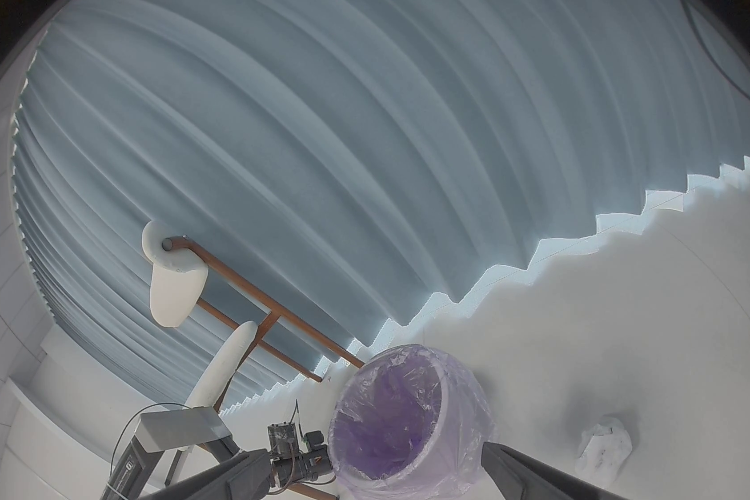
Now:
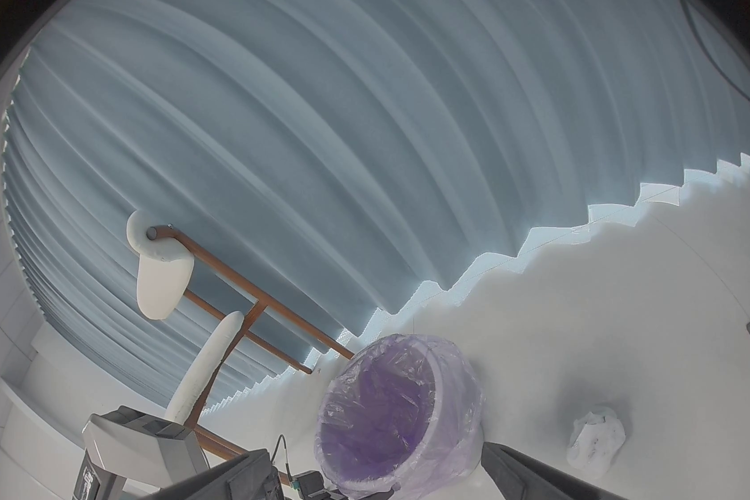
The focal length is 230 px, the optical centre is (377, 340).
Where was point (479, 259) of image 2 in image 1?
[489, 271]
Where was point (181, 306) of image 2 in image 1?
[194, 314]
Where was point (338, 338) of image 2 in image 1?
[349, 348]
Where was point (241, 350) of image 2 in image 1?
[254, 359]
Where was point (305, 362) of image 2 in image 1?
[315, 370]
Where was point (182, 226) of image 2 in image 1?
[196, 236]
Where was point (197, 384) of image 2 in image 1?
[212, 392]
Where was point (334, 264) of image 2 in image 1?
[345, 275]
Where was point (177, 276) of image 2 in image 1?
[191, 285]
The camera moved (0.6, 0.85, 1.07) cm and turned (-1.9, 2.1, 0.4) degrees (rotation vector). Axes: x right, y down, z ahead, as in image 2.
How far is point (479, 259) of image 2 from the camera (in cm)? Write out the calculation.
Match in image 1: (489, 271)
Lens distortion: too large to triangulate
Depth ≈ 67.8 cm
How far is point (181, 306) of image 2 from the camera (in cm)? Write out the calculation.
Match in image 1: (194, 314)
Lens distortion: too large to triangulate
Depth ≈ 77.6 cm
